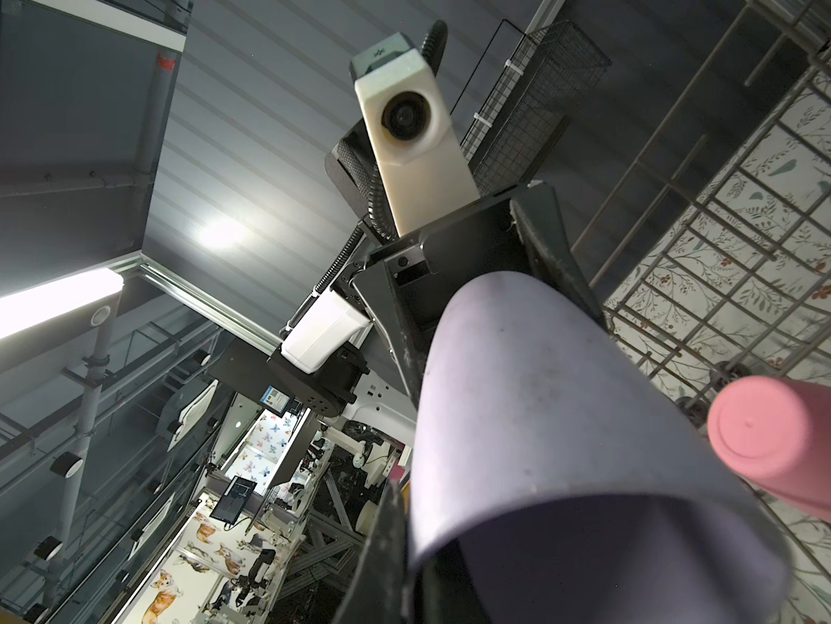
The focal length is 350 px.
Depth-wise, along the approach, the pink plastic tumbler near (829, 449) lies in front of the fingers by 7 cm.
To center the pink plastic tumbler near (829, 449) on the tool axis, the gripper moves 22 cm right and 6 cm down.
